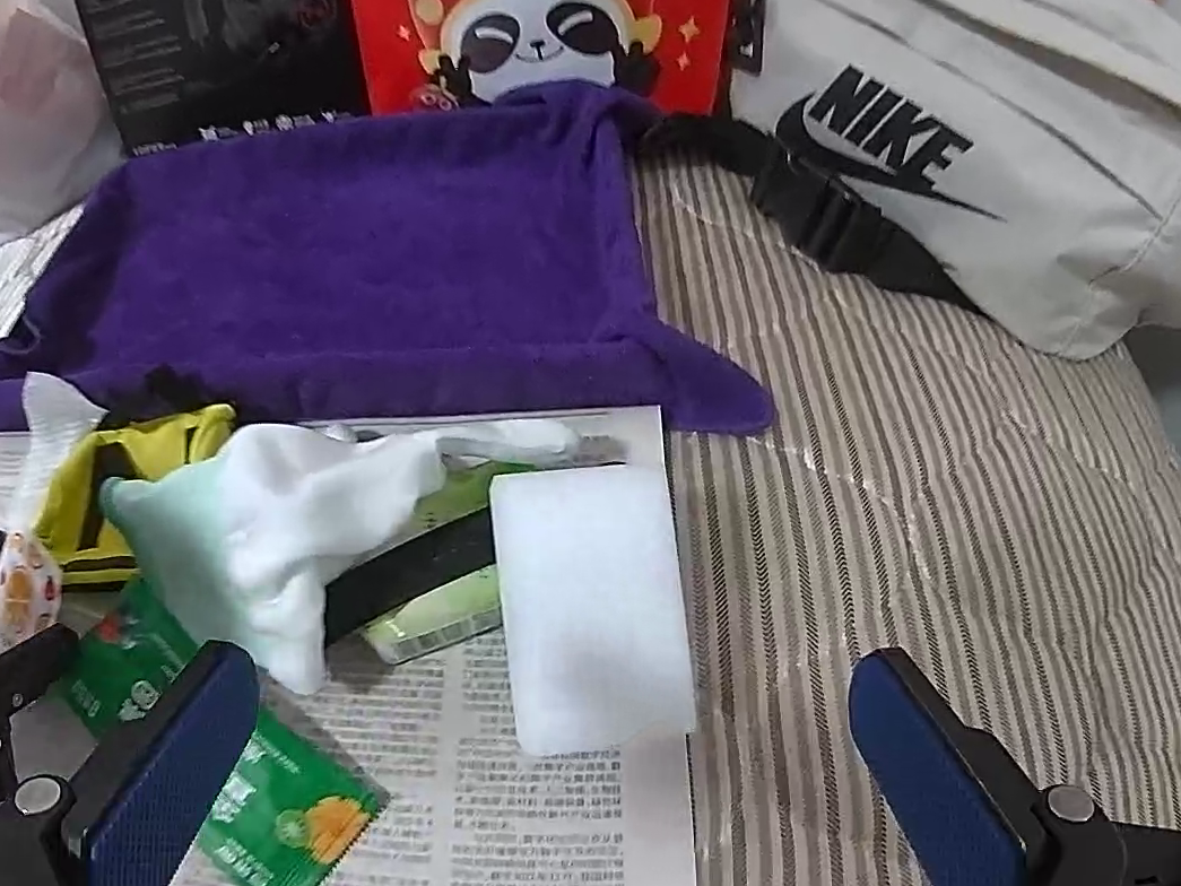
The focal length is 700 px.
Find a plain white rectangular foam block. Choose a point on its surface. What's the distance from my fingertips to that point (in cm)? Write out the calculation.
Where the fingertips would meet: at (559, 640), depth ≈ 12.9 cm
Plain white rectangular foam block: at (587, 546), depth ≈ 19.6 cm
Forward = object depth - fingertip depth = 19.6 - 12.9 = 6.7 cm
Right of the fingertips ≈ 0.8 cm
Down from the fingertips ≈ -0.9 cm
Distance = √(forward² + right² + down²) = √(6.7² + 0.8² + (-0.9)²) = 6.8 cm
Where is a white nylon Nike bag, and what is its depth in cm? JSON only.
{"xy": [982, 81], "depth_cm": 25.2}
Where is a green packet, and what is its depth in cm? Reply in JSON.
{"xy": [292, 810], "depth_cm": 18.6}
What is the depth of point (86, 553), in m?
0.23
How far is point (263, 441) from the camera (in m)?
0.20
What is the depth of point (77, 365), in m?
0.31
